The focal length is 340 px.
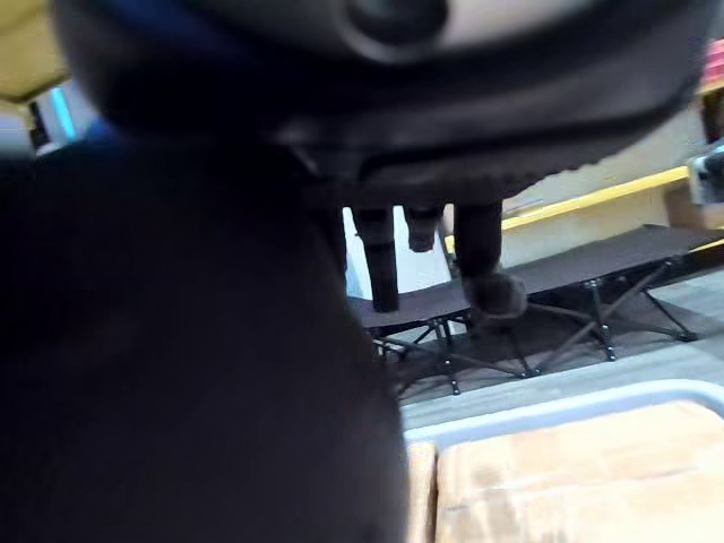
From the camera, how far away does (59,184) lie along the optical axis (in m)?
0.046

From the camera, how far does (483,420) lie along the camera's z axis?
0.332 meters

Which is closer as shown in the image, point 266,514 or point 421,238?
point 266,514

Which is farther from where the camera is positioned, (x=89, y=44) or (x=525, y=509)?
(x=525, y=509)

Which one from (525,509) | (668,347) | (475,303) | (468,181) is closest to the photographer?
(468,181)

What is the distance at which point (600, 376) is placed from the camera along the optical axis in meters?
1.354

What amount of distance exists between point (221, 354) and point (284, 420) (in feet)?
0.045

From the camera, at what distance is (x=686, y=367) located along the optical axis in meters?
1.255

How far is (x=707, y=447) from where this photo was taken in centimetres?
24.3

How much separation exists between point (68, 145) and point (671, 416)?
0.397 metres

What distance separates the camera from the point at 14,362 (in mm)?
39

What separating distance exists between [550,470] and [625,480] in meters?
0.047

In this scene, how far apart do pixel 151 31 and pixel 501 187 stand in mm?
61

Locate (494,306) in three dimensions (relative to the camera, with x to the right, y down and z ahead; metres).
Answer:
(0.041, 0.009, 0.112)

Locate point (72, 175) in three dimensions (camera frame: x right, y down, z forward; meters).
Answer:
(-0.041, -0.014, 0.046)

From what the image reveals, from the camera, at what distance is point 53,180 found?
4.5cm

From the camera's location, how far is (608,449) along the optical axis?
0.875 feet

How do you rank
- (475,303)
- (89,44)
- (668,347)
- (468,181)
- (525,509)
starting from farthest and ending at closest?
(668,347) > (525,509) > (475,303) > (468,181) > (89,44)

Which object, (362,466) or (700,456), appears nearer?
(362,466)

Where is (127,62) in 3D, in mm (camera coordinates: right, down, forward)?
(-33, -30, 46)

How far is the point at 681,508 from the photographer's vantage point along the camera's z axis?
203 millimetres

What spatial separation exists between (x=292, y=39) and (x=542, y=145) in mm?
41
